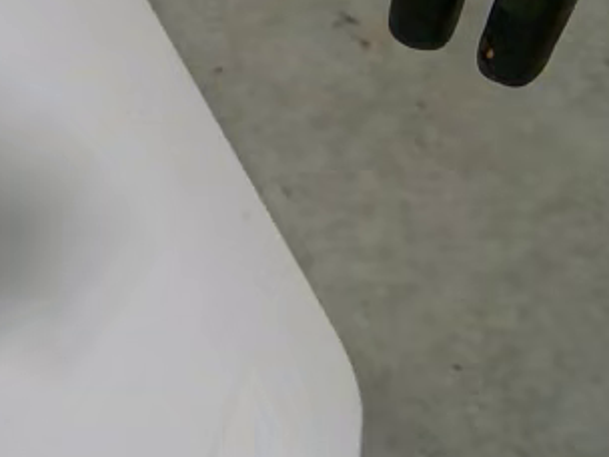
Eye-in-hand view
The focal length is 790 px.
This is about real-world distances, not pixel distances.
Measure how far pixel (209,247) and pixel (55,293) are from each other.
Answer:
About 16.5 centimetres, straight-line.
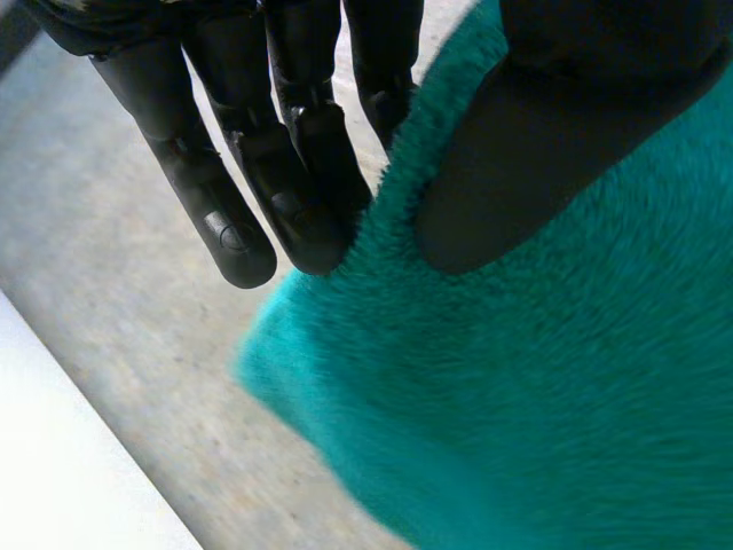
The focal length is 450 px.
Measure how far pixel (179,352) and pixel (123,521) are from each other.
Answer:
About 23.4 centimetres, straight-line.
